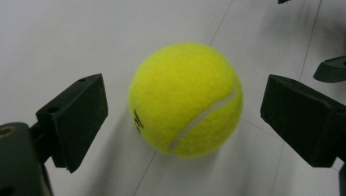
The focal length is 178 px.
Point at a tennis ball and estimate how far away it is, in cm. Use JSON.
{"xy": [185, 100], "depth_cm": 7.7}
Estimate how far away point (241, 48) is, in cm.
17.1
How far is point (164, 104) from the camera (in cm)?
7.9
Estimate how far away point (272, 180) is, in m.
0.136
